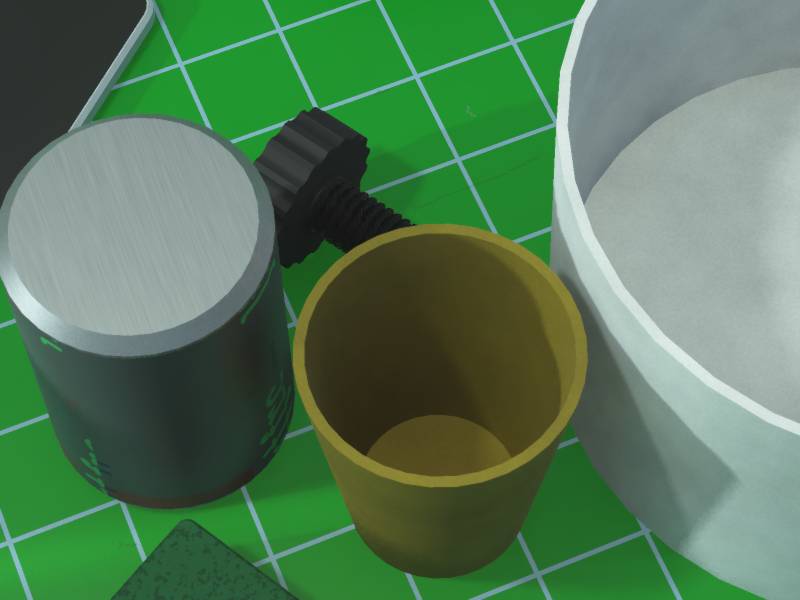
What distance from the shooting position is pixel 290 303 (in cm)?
70.4

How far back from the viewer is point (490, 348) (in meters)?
0.644

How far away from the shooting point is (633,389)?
60.3 cm

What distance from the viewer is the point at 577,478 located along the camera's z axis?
675 mm

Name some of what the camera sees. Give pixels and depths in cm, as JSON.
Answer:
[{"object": "cup", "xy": [439, 389], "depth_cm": 66.9}]

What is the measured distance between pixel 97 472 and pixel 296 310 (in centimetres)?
8.7

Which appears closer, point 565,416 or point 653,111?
point 565,416

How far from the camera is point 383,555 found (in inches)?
25.81

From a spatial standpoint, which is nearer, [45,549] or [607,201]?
[45,549]

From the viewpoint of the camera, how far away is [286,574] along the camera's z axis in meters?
0.661

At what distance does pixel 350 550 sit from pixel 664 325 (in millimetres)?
121

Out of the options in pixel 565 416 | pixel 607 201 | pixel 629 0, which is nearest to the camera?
pixel 565 416

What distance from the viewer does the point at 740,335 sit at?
2.271ft

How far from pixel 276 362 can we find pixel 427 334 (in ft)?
0.147

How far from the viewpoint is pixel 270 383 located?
2.087 ft

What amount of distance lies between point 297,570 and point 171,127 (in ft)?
0.466

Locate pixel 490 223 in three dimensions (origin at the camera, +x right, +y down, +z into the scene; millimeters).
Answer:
(29, -24, 716)

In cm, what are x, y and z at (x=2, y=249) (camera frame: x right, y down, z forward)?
(-10.4, -1.3, 59.0)
